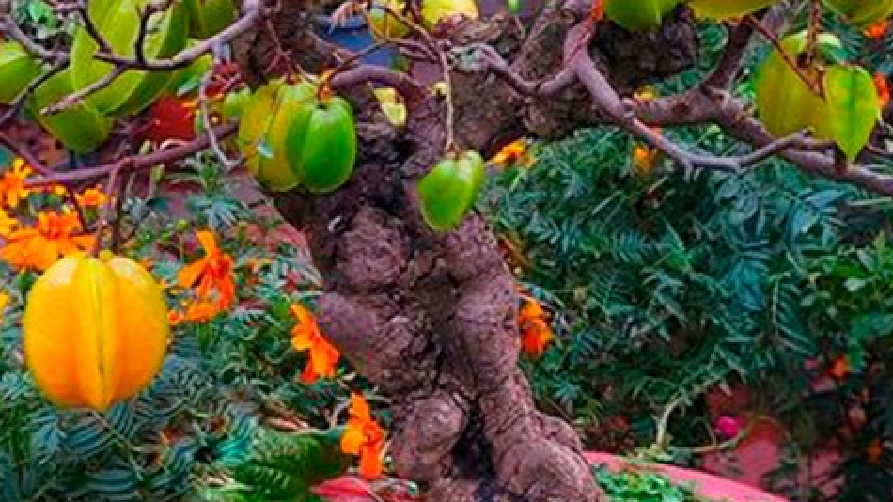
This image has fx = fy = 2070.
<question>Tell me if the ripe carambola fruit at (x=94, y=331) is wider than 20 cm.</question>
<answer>no</answer>
